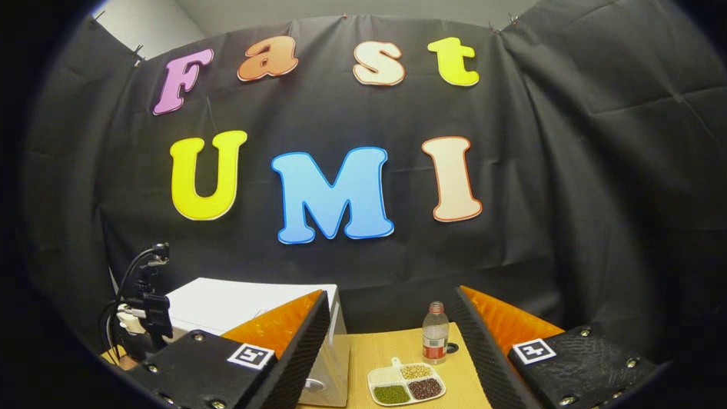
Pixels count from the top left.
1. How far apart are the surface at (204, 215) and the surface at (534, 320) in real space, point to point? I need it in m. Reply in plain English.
The surface at (204, 215) and the surface at (534, 320) sit about 0.814 m from each other.
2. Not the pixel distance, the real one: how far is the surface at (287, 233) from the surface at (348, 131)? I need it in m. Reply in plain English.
Going straight from the surface at (287, 233) to the surface at (348, 131) covers 0.395 m.
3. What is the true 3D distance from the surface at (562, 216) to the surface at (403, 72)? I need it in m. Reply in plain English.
The distance separating the surface at (562, 216) and the surface at (403, 72) is roughly 0.776 m.
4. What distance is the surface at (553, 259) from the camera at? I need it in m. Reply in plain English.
The surface at (553, 259) lies at roughly 0.618 m from the camera.
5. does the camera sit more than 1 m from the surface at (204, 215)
no
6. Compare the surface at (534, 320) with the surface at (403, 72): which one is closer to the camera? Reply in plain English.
In the comparison between the surface at (534, 320) and the surface at (403, 72), the closer to the camera is the surface at (534, 320).
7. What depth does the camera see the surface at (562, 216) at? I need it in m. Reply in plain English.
The surface at (562, 216) sits 0.586 m from the camera.
